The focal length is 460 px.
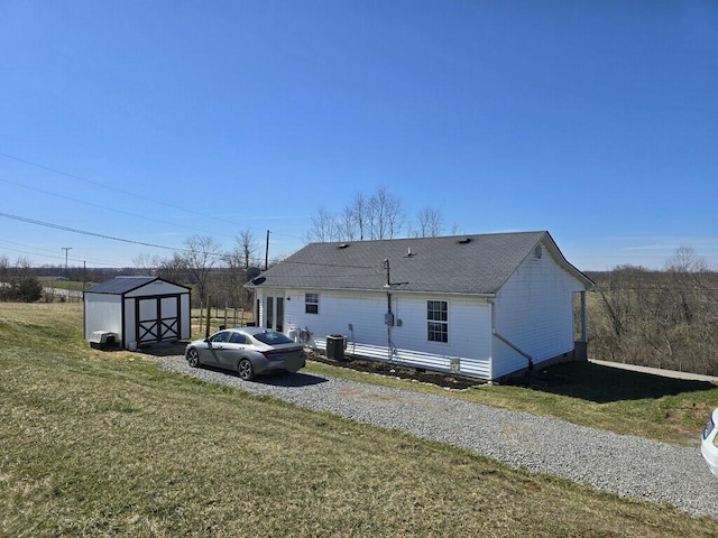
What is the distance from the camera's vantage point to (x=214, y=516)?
165 inches

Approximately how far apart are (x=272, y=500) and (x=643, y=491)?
4.92 meters

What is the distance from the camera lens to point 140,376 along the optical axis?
40.2ft

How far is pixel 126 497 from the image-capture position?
4.41 metres

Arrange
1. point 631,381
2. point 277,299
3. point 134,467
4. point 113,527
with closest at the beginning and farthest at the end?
point 113,527, point 134,467, point 631,381, point 277,299

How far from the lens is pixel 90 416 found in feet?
22.2

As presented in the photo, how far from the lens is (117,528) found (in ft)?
12.8

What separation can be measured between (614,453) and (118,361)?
1467 centimetres

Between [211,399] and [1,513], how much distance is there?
18.1ft

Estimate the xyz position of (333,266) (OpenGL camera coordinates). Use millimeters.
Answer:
(-1107, 123, -20000)

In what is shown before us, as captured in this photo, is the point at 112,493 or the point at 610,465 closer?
the point at 112,493

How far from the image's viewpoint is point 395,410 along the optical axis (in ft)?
31.6

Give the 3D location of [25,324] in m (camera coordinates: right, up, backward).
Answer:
(-14.99, -2.49, -20.48)

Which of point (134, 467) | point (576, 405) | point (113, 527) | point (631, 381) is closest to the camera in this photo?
point (113, 527)

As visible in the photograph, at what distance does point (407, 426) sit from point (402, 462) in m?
2.45

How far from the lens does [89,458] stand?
5.23 m

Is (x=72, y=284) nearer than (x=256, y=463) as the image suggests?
No

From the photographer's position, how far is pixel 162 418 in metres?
7.03

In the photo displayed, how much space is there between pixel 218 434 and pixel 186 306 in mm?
15391

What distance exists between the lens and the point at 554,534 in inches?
169

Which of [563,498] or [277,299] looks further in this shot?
[277,299]

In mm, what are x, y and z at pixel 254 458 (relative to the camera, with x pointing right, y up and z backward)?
(-1289, -2336, -5602)

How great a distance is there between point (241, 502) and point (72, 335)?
20.3 metres
